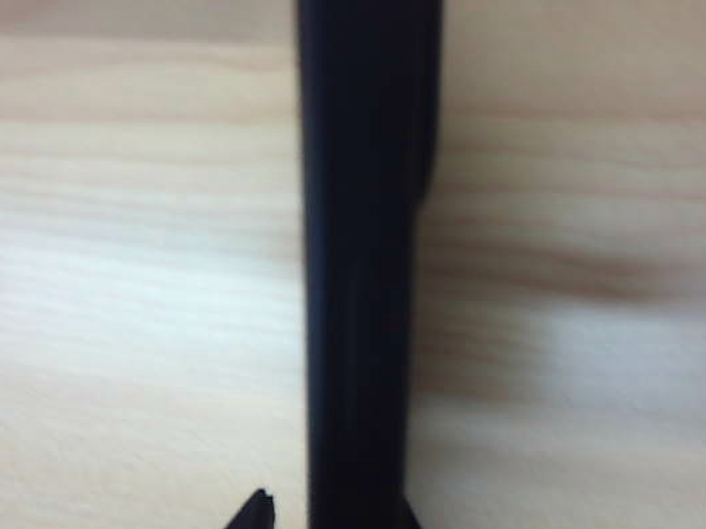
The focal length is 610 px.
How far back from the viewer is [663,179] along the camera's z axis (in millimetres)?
121

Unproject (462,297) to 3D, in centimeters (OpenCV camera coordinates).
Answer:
(2.4, 0.7, 13.5)

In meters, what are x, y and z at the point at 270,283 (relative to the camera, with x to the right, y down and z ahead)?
(-0.019, 0.005, 0.144)

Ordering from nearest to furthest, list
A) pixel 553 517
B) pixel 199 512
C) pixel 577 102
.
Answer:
1. pixel 577 102
2. pixel 553 517
3. pixel 199 512

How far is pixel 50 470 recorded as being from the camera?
17.0 centimetres

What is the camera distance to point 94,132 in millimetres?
143

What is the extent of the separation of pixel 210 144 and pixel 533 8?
0.240 feet

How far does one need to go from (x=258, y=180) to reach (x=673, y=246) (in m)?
0.09

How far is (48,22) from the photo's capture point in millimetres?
139

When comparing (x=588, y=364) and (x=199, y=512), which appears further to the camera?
(x=199, y=512)

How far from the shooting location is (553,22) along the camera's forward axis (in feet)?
0.39

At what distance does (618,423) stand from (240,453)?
0.09 meters

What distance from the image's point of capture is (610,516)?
140 millimetres

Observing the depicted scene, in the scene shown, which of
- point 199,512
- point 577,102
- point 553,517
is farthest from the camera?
point 199,512

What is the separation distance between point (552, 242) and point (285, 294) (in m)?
0.06

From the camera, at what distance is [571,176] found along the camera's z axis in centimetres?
12.4

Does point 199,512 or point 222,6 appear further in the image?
point 199,512

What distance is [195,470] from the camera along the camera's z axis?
16.1 cm

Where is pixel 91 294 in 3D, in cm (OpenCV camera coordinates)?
(-6.4, 0.7, 15.4)

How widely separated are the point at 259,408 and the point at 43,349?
0.06 m

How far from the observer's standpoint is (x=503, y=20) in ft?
0.39

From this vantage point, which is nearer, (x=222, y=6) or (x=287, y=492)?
(x=222, y=6)

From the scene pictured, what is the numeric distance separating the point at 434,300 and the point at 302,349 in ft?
0.11
